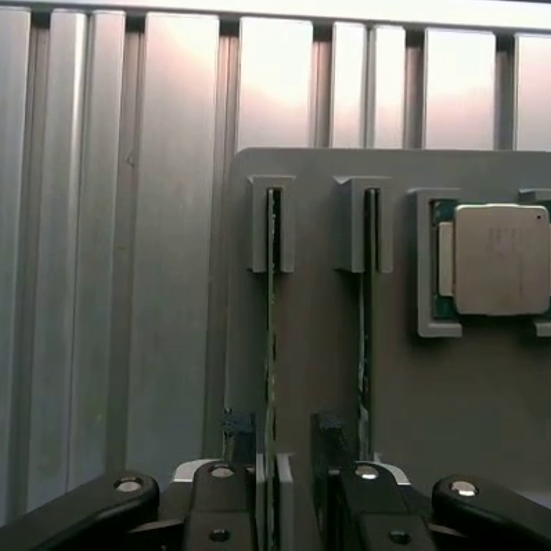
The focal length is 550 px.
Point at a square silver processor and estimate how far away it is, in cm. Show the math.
Location: (501, 240)
Opposite edges: (501, 205), (501, 314)
Size in the image = 314 - 205 = 109 px
Real size ≈ 4.2 cm
Distance from the camera = focal length × real size / size in the image = 550 × 4.2 / 109 = 21.2 cm
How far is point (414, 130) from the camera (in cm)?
23.4
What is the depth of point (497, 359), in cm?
22.2
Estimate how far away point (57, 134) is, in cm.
22.8
